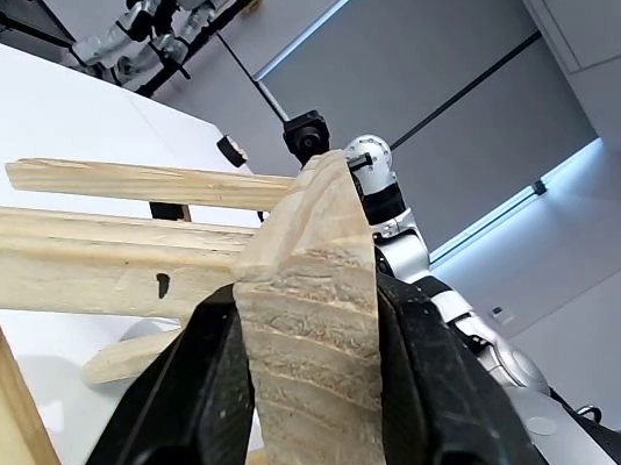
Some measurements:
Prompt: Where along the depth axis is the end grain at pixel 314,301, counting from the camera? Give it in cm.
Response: approximately 7.0 cm

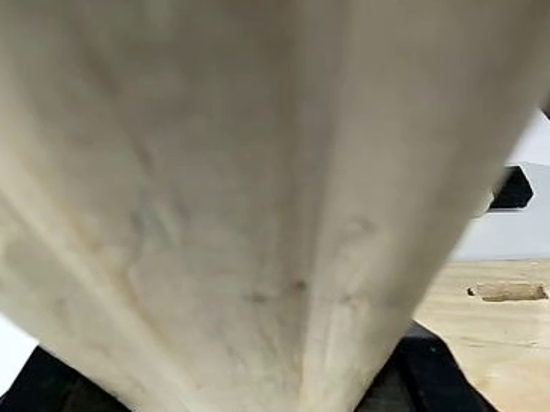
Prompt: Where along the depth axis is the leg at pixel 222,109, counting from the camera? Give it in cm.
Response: approximately 4.0 cm

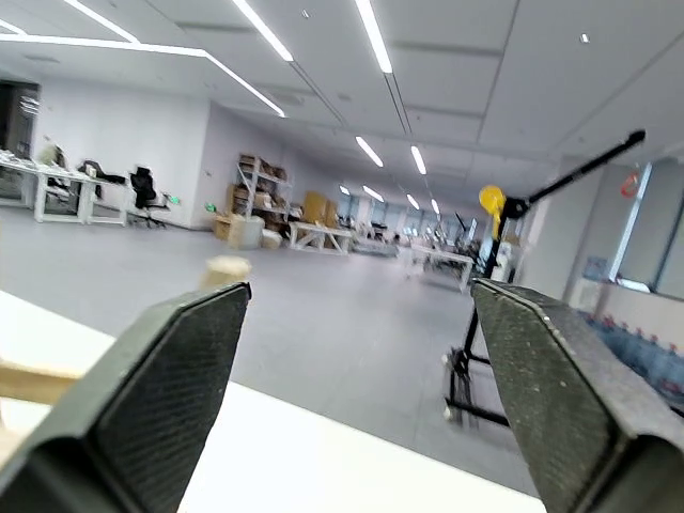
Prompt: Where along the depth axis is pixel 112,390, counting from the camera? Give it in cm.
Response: approximately 5.1 cm

